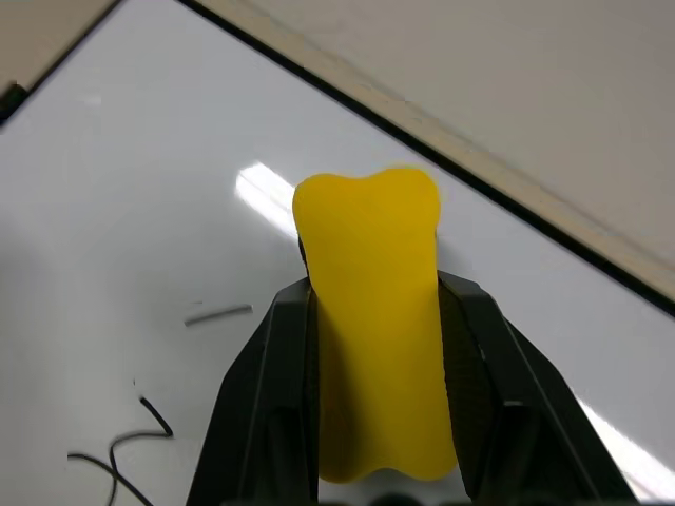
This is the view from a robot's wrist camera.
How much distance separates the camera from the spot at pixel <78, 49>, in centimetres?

17.7 centimetres

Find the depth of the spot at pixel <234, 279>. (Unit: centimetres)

14.0 centimetres

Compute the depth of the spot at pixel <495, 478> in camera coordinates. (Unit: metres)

0.067 metres

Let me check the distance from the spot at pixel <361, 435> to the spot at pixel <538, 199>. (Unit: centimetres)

9.2 centimetres

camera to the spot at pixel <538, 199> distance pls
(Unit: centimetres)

13.1 centimetres

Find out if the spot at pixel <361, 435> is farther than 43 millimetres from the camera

yes

